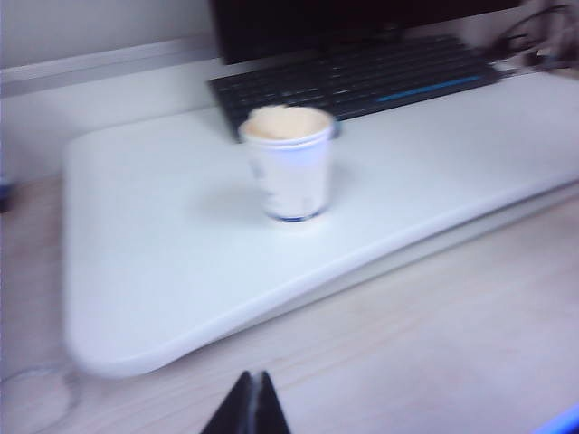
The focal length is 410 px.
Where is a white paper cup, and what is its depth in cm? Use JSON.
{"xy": [290, 167], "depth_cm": 32.5}
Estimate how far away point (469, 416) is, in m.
0.275
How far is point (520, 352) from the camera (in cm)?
31.3
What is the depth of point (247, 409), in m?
0.085
